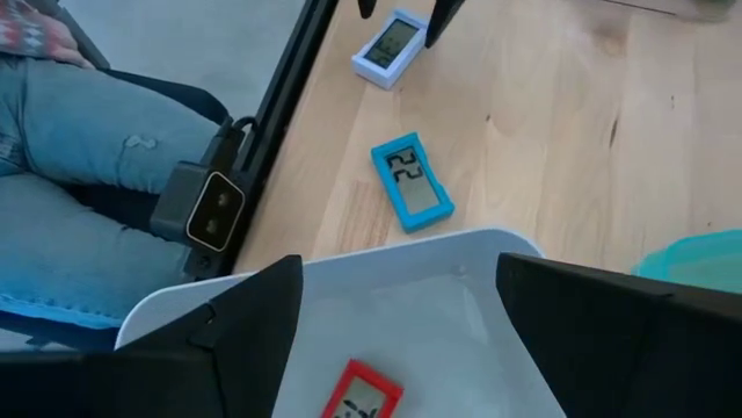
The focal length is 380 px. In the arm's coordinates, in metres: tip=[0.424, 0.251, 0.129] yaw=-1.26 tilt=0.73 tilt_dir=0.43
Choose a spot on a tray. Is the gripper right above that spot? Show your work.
Tray: at (465, 279)
Where the gripper would land: (410, 314)
Gap right in the picture ≈ 0.036 m
Gap up in the picture ≈ 0.022 m
Picture right, in the arm's axes = (cos(yaw), sin(yaw)) = (cos(-1.26), sin(-1.26)) = (0.306, -0.952)
Picture up, in the arm's axes = (-sin(yaw), cos(yaw)) = (0.952, 0.306)
Move = gap right × picture right + gap up × picture up = 0.036 × (0.306, -0.952) + 0.022 × (0.952, 0.306) = (0.032, -0.028) m
New position = tip + move = (0.424, 0.251) + (0.032, -0.028) = (0.456, 0.223) m
Distance to move = √(0.032² + (-0.028)²) = 0.043 m
Lined up (within 0.02 m)? 0.043 ≥ 0.02, so no
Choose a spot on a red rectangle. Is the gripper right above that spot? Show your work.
Red rectangle: at (361, 394)
Where the gripper would land: (410, 314)
Gap right in the picture ≈ -0.029 m
Gap up in the picture ≈ -0.044 m
Picture right, in the arm's axes = (cos(yaw), sin(yaw)) = (cos(-1.26), sin(-1.26)) = (0.306, -0.952)
Picture up, in the arm's axes = (-sin(yaw), cos(yaw)) = (0.952, 0.306)
Move = gap right × picture right + gap up × picture up = -0.029 × (0.306, -0.952) + (-0.044) × (0.952, 0.306) = (-0.051, 0.014) m
New position = tip + move = (0.424, 0.251) + (-0.051, 0.014) = (0.373, 0.265) m
Distance to move = √((-0.051)² + 0.014²) = 0.053 m
Lined up (within 0.02 m)? 0.053 ≥ 0.02, so no
